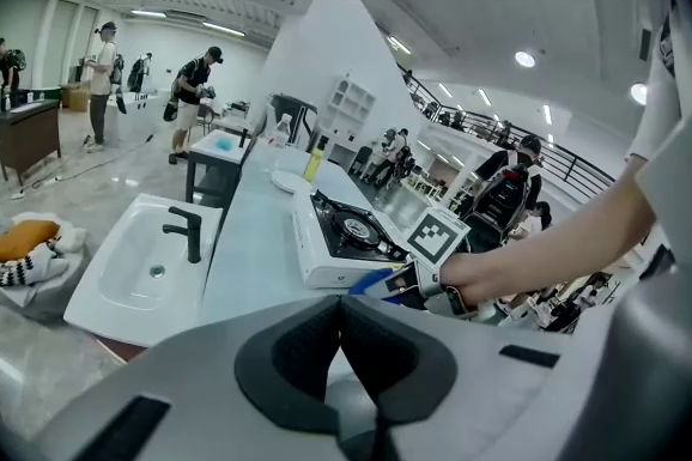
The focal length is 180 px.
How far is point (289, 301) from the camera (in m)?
0.281
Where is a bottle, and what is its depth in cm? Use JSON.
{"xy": [317, 153], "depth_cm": 70.0}
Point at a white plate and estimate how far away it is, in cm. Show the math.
Position in the image: (287, 181)
Edges: (270, 176), (309, 188)
Size in pixels = √((309 - 270)² + (188 - 176)²) = 41 px
Physical size ≈ 14.6 cm
Distance from the camera = focal length × physical size / size in pixels = 180 × 14.6 / 41 = 64.1 cm
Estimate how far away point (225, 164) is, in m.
1.235
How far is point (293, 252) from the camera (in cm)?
38.5
